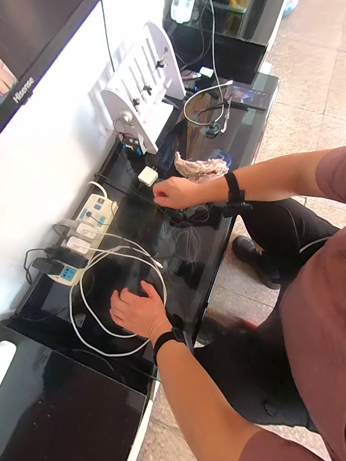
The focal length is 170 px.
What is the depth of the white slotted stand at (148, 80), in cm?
53.7
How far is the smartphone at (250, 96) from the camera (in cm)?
64.1
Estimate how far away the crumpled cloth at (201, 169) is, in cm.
55.5
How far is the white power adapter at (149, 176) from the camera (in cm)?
55.6
